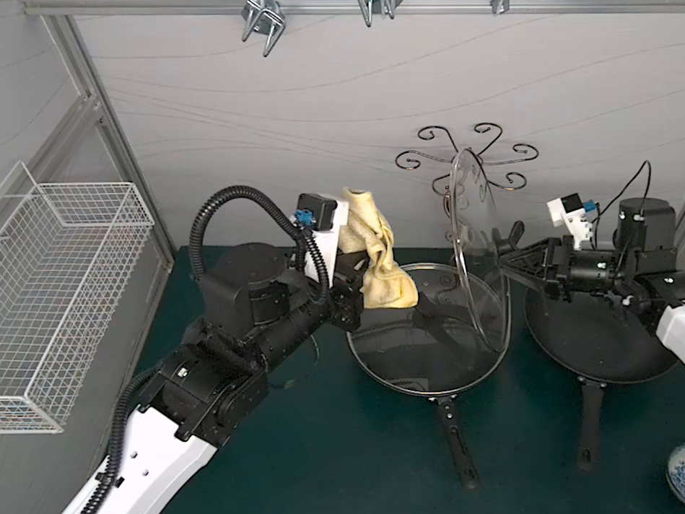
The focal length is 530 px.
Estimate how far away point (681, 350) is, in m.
0.580
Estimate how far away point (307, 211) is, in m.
0.503
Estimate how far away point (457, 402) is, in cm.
91.4
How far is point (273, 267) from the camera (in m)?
0.452
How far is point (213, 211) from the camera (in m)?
0.407
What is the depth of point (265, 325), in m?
0.468
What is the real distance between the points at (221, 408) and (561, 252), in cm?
46.9
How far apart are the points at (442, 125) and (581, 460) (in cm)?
64.8
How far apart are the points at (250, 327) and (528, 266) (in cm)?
42.9
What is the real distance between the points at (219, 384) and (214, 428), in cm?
3.8
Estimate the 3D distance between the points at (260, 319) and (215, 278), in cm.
5.3
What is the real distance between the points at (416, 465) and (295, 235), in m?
0.555
